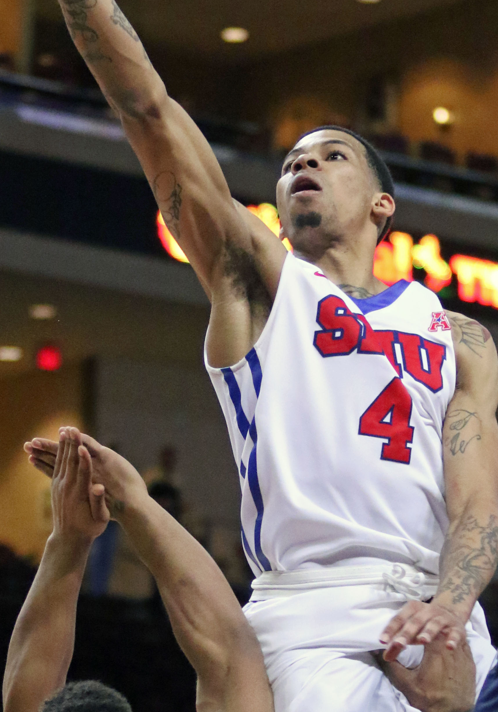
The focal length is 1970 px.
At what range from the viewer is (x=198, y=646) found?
3721 mm

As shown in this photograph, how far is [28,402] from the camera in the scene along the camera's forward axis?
22590 millimetres

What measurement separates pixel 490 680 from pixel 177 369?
19.1 meters

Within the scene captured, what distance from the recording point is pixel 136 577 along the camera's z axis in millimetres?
20772

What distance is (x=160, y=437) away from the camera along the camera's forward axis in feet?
72.9

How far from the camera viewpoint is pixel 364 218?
434 centimetres

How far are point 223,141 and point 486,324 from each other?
3.27 metres

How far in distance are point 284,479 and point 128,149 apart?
46.1 ft

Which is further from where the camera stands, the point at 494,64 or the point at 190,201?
the point at 494,64

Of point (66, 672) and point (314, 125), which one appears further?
point (314, 125)

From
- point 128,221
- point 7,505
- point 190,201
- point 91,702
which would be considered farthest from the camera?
point 7,505

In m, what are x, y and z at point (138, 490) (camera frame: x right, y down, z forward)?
(-0.21, 0.25, 3.73)

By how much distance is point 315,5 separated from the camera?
75.4 ft

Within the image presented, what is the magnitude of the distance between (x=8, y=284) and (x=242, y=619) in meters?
15.1

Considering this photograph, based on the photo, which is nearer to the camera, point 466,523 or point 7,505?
point 466,523

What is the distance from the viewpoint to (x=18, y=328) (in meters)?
20.5

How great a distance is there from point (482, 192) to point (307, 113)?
4325 millimetres

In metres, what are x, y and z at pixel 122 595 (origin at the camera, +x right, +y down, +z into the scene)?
(-1.27, 2.39, 19.81)

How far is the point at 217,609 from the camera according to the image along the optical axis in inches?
146

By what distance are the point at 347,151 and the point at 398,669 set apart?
3.88ft

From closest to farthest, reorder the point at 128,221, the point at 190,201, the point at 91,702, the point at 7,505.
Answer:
the point at 91,702 < the point at 190,201 < the point at 128,221 < the point at 7,505

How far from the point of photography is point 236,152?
1903cm

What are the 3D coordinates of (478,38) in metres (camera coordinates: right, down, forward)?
(2.66, -3.68, 22.76)
